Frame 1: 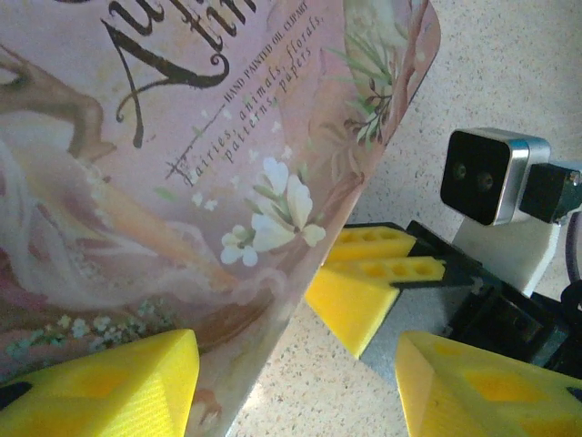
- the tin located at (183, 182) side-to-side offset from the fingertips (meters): left: 0.03
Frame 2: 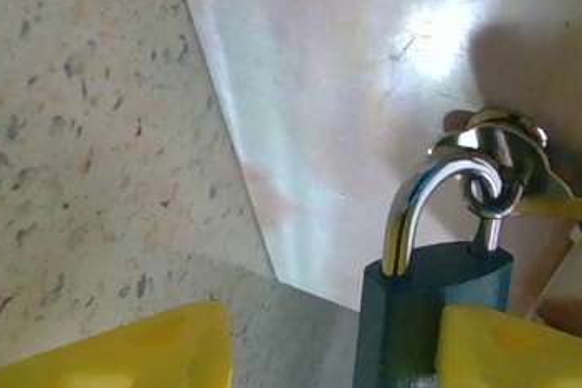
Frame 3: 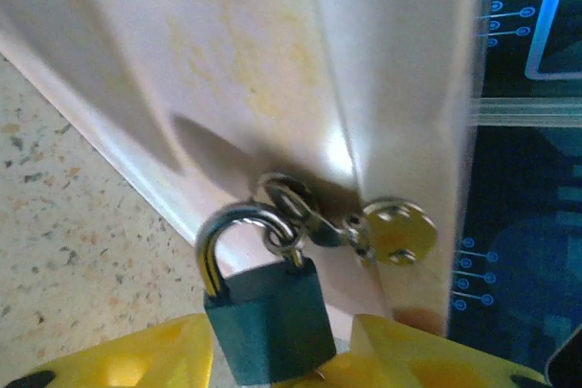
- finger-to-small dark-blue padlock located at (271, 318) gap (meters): 0.02
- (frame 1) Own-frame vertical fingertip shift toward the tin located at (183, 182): up
